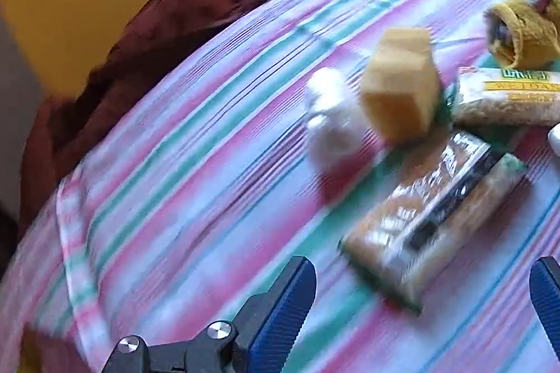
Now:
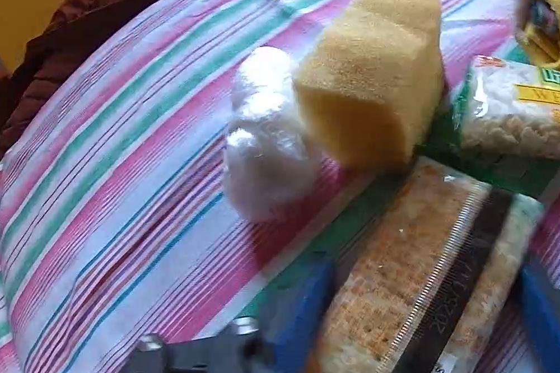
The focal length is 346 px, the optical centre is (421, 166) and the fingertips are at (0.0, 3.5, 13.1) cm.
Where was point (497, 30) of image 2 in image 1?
[477, 45]
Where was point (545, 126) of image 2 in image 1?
[503, 103]
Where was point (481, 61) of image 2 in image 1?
[462, 70]
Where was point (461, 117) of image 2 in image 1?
[451, 105]
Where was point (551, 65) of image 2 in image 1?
[510, 65]
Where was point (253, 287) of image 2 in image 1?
[322, 215]
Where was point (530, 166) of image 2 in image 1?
[499, 129]
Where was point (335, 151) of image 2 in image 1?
[374, 127]
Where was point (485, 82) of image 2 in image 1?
[465, 83]
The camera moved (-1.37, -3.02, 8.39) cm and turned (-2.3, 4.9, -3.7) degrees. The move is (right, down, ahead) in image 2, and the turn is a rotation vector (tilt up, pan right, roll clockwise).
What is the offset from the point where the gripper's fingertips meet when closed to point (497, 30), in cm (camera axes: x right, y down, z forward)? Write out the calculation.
Same point in image 1: (477, 45)
Lens distortion: significant, but it mostly cancels in the depth
Corrected for the turn = (477, 45) rotated by (2.3, -4.9, 3.7) degrees = (456, 34)
Disparity in x = 456 − 497 = -41 px
Pixels from centre = 456 − 421 = 35 px
Depth = (focal length × move right − pixels from centre × move ahead) ÷ disparity = (346 × (-1.37) − 35 × 8.39) ÷ (-41) = (-474.02 − 293.65) ÷ (-41) = -767.67 ÷ (-41) = 18.7 cm
Right of the camera ≈ 4.4 cm
Down from the camera ≈ -7.9 cm
From the fingertips = (right, down, depth) − fingertips = (4.4, -7.9, 18.7) − (0.0, 3.5, 13.1) = (4.4, -11.4, 5.6) cm
Between the fingers? no
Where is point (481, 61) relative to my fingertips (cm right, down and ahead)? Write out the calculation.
Same point in image 1: (462, 70)
Lens distortion: small
Corrected for the turn = (462, 70) rotated by (2.3, -4.9, 3.7) degrees = (439, 58)
Disparity in x = 439 − 481 = -42 px
Pixels from centre = 439 − 421 = 18 px
Depth = (focal length × move right − pixels from centre × move ahead) ÷ disparity = (346 × (-1.37) − 18 × 8.39) ÷ (-42) = (-474.02 − 151.02) ÷ (-42) = -625.04 ÷ (-42) = 14.9 cm
Right of the camera ≈ 2.7 cm
Down from the camera ≈ -4.7 cm
From the fingertips = (right, down, depth) − fingertips = (2.7, -4.7, 14.9) − (0.0, 3.5, 13.1) = (2.7, -8.2, 1.8) cm
Between the fingers? no
